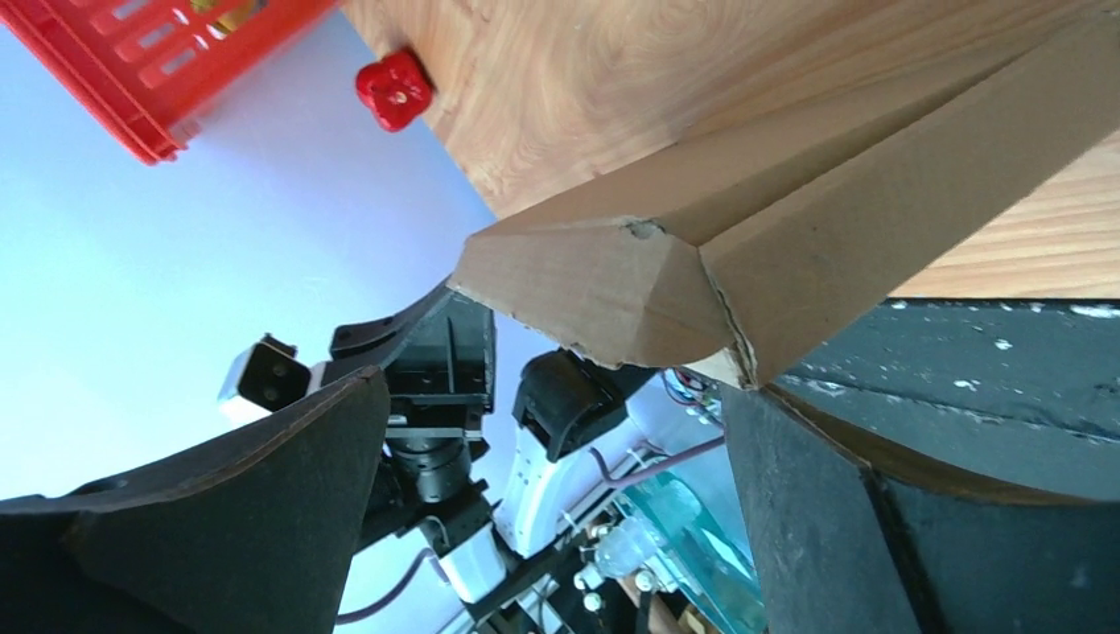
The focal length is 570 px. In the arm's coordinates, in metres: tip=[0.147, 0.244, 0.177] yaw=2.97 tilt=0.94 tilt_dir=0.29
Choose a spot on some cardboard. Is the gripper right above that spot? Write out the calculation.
Cardboard: pixel (705, 260)
Spot straight below the gripper: (930, 61)
Error right in the image ~ 0.012 m, ignoring height (the point only appears left of the landing spot because of the viewpoint)
Error up in the image ~ 0.051 m, ignoring height (the point only appears below the landing spot because of the viewpoint)
Image right, in the arm's axes = (cos(yaw), sin(yaw)) = (cos(2.97), sin(2.97)) = (-0.985, 0.171)
Image up, in the arm's axes = (-sin(yaw), cos(yaw)) = (-0.171, -0.985)
Move = error right * image right + error up * image up = 0.012 * (-0.985, 0.171) + 0.051 * (-0.171, -0.985) = (-0.021, -0.048) m
New position = tip + move = (0.147, 0.244) + (-0.021, -0.048) = (0.126, 0.196) m
Length of the move = sqrt((-0.021)**2 + (-0.048)**2) = 0.052 m
Lined up (within 0.02 m)? 0.052 >= 0.02, so no
